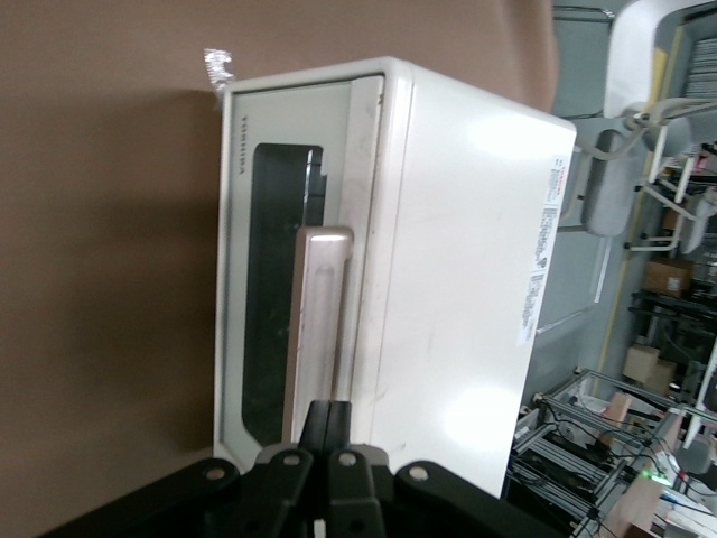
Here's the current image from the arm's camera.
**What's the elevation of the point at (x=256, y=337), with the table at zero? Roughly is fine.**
It's 9 centimeters up.

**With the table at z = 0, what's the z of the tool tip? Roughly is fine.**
The tips are 25 centimeters up.

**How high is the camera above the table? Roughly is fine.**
The camera is at 35 centimeters.

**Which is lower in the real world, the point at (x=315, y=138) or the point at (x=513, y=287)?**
The point at (x=315, y=138) is lower.

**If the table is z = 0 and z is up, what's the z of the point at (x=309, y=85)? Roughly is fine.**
Its height is 13 centimeters.

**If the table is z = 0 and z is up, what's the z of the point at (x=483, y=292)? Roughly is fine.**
Its height is 21 centimeters.

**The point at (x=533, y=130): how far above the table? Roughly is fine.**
Its height is 21 centimeters.

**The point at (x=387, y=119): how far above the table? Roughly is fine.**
It's 20 centimeters up.

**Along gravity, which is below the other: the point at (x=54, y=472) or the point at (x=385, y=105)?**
The point at (x=54, y=472) is lower.

